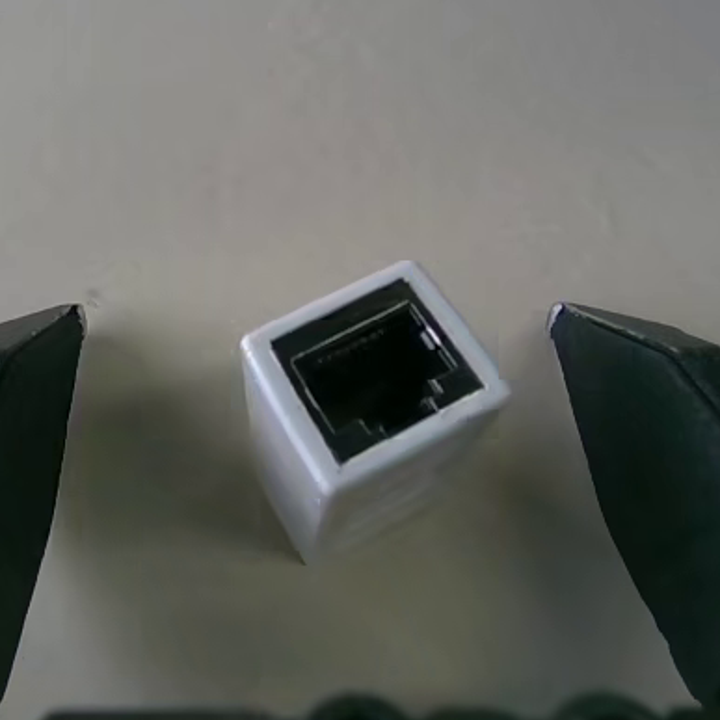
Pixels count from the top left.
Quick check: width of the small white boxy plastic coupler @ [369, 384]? 29 mm wide.
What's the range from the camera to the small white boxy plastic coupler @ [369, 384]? Estimated at 88 mm.
